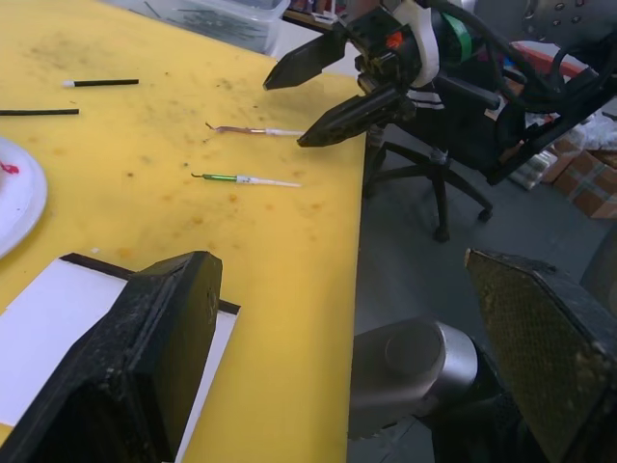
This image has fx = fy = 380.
<question>Find the depth of the spot at pixel (67,73).
[a] 28.9 centimeters [b] 15.4 centimeters</question>
<answer>a</answer>
<question>Find the depth of the spot at pixel (1,163).
[a] 9.8 centimeters [b] 18.4 centimeters [c] 34.6 centimeters</question>
<answer>b</answer>
<question>Find the depth of the spot at pixel (128,272).
[a] 3.9 centimeters [b] 6.4 centimeters [c] 10.6 centimeters [d] 17.5 centimeters</question>
<answer>d</answer>
